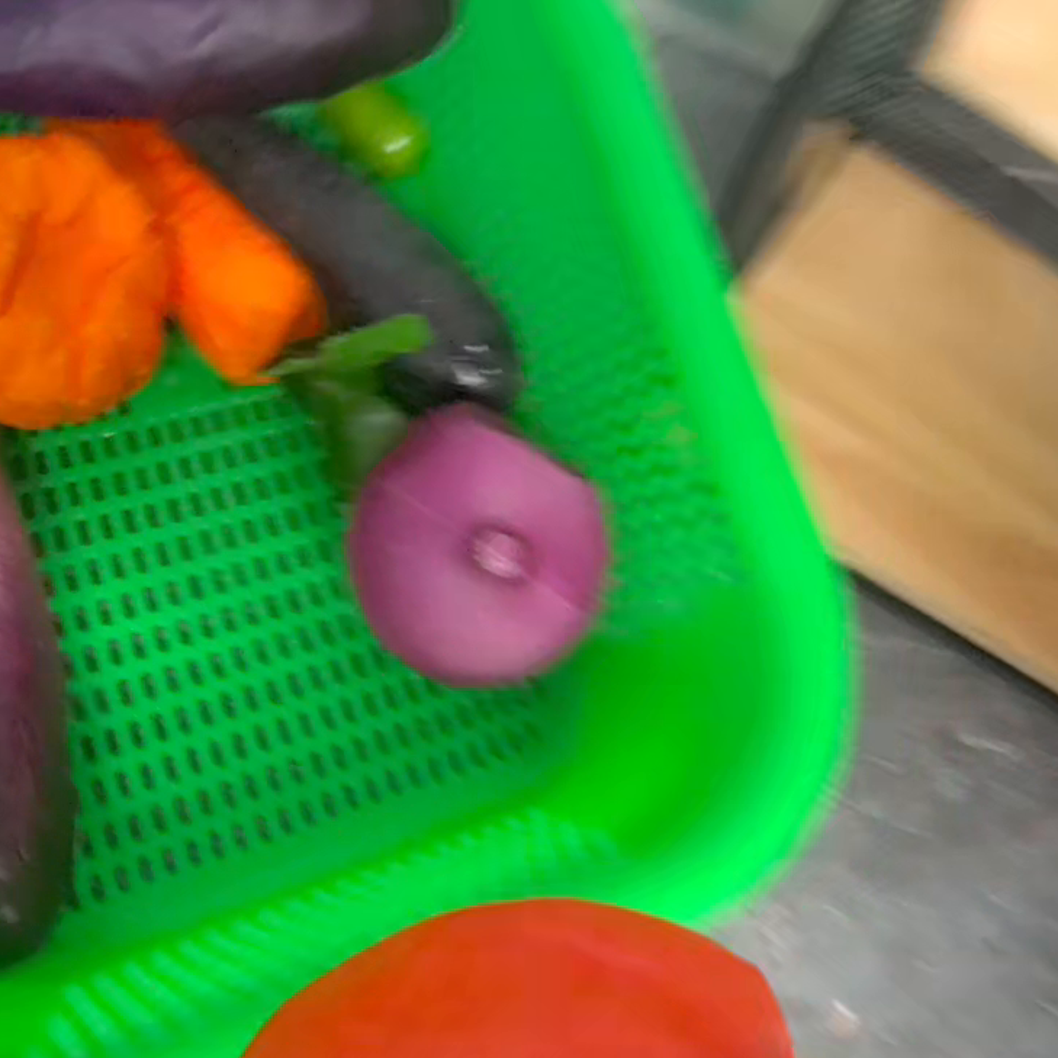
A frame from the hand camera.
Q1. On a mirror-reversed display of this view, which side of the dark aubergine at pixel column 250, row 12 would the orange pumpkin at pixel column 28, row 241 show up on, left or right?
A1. right

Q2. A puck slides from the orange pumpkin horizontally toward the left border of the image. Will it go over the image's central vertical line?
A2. no

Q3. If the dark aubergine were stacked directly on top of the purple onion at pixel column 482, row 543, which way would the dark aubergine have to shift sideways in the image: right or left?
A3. right

